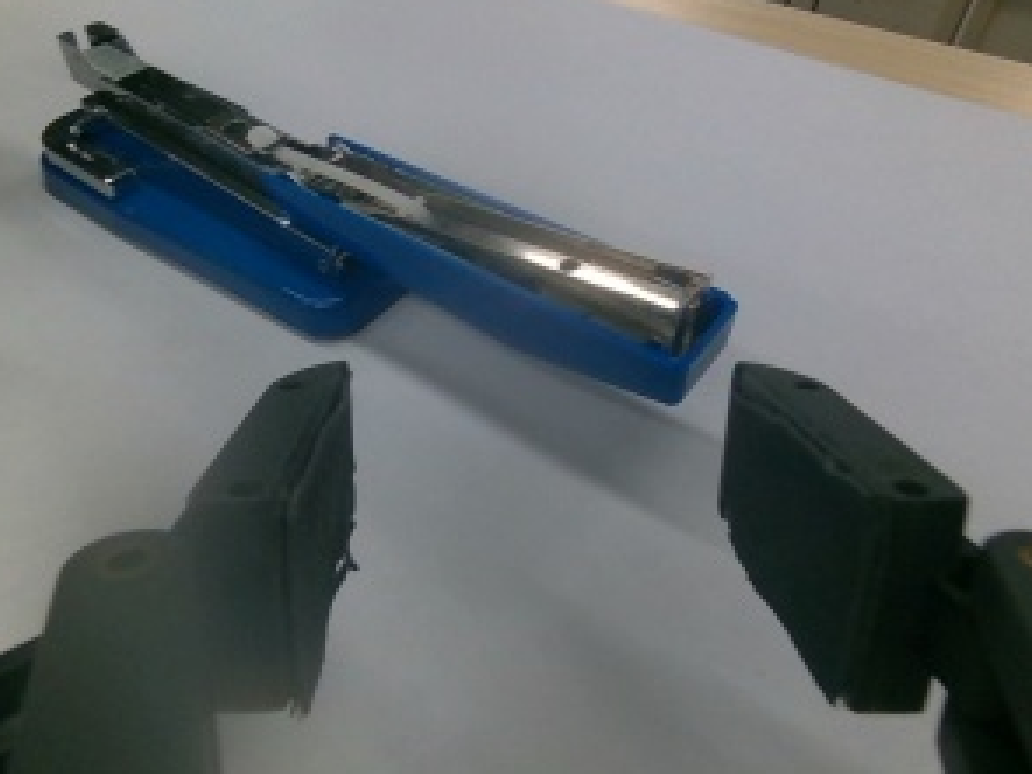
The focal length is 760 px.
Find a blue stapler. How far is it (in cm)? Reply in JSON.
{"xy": [316, 225], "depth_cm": 18.4}
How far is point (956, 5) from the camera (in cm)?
115.3
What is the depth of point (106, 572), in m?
0.063
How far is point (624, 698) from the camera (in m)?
0.129
